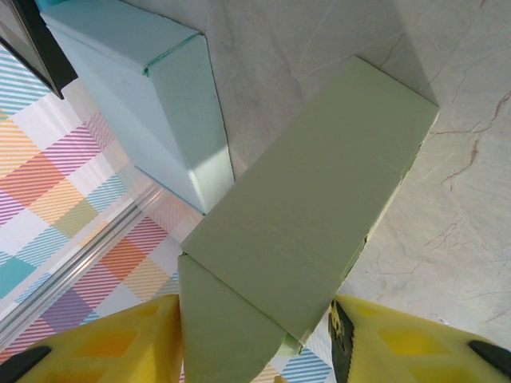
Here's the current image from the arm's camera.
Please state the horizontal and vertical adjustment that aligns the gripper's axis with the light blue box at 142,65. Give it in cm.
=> It's 6cm left and 6cm up.
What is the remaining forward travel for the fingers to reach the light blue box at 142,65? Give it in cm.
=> Looks like 10cm.
